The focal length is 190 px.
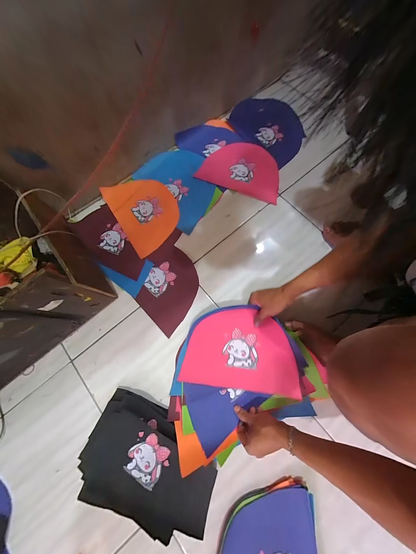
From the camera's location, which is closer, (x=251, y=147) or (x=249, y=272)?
(x=249, y=272)

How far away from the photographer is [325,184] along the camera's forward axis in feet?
2.01

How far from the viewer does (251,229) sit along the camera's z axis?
596 mm

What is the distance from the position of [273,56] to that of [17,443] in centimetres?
136.1

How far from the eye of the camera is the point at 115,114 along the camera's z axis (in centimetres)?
51.2

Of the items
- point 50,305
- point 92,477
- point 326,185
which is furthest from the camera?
point 326,185

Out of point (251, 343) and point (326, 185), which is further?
point (326, 185)

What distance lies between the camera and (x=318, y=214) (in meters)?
0.59

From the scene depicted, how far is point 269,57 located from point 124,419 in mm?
1187

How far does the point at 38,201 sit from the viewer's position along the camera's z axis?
0.50 metres

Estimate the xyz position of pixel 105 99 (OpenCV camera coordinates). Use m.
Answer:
(-0.252, -0.439, 0.474)

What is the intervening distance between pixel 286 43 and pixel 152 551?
143.8cm

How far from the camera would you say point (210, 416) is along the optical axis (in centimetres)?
45.0

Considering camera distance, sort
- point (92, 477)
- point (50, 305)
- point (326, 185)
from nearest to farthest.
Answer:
1. point (50, 305)
2. point (92, 477)
3. point (326, 185)

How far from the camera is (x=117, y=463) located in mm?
428

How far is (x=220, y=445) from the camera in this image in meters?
0.42

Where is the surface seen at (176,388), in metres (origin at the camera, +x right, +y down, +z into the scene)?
(-0.078, 0.277, 0.476)

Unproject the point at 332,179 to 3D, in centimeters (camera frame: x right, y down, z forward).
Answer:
(39.8, -31.3, 61.4)

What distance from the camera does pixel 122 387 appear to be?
0.48 meters

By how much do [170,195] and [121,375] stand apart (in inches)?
21.42

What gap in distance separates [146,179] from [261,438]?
0.77 metres

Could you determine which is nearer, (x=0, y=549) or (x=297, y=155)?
(x=0, y=549)

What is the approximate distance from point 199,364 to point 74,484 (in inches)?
14.55
